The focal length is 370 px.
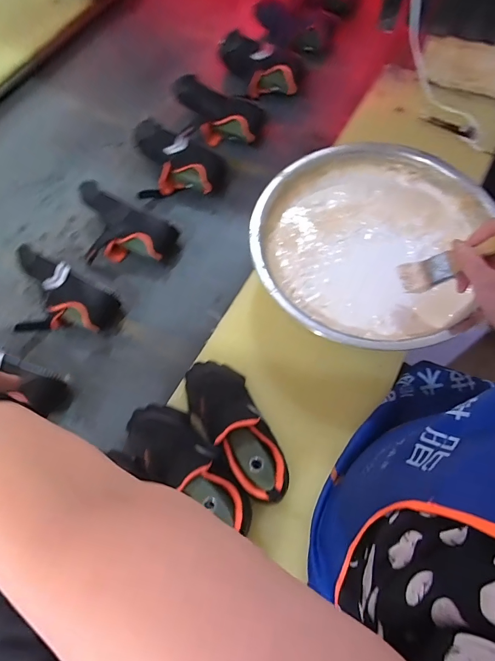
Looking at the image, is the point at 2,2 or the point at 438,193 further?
the point at 2,2

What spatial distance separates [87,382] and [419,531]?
1.681ft

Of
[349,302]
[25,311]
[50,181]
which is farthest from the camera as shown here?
[50,181]

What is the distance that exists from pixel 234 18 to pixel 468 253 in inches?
37.15

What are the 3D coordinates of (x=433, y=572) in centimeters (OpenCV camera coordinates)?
(10.0, 12.9, 19.1)

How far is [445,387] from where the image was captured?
51.7 cm

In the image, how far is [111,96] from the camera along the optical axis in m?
1.06

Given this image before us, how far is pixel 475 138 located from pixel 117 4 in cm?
95.4

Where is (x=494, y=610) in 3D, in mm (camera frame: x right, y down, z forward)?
(105, 119, 150)

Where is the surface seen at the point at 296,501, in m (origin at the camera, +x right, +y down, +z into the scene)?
(0.063, 0.218, 0.465)

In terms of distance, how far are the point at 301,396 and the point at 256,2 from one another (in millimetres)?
932

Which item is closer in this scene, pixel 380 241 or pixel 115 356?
pixel 380 241

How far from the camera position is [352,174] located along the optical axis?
589mm

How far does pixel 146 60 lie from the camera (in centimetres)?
112.9

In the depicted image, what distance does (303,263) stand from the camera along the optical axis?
545mm

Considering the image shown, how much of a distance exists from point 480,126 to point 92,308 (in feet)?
2.52

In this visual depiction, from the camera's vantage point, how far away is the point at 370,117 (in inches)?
30.05

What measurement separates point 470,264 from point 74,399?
566mm

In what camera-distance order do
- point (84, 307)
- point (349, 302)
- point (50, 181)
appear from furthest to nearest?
1. point (50, 181)
2. point (84, 307)
3. point (349, 302)

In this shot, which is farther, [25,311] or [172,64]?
[172,64]

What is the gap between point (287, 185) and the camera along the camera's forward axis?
559mm

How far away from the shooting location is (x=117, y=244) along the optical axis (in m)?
0.67

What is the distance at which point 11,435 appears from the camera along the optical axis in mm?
260
